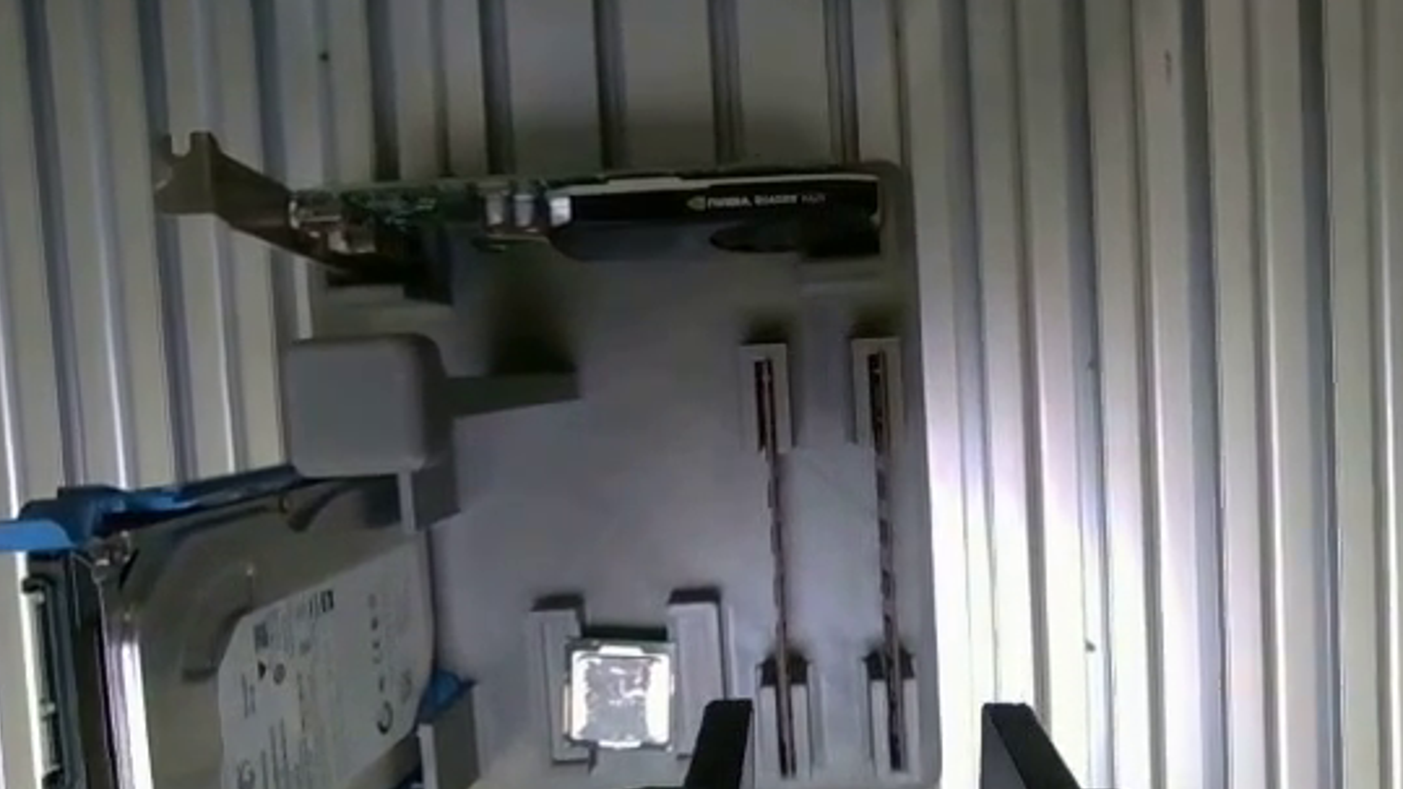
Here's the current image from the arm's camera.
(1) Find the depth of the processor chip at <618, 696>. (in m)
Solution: 0.343 metres
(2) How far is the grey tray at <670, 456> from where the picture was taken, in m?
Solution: 0.348 metres
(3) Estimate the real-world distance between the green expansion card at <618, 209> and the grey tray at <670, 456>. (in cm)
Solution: 10.4 centimetres
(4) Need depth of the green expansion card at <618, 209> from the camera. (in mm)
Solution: 270 millimetres
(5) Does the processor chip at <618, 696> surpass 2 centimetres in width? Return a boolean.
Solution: True
